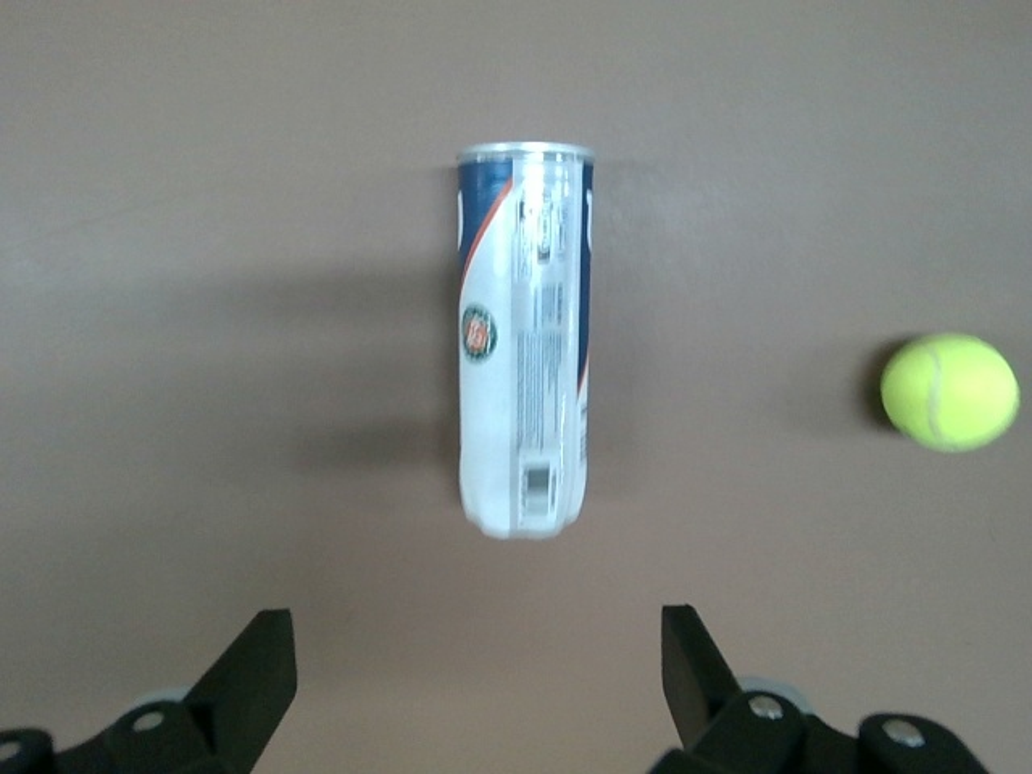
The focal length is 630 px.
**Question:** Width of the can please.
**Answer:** 68 mm

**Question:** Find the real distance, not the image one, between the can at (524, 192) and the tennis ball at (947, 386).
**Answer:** 255 mm

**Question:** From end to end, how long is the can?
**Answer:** 204 mm

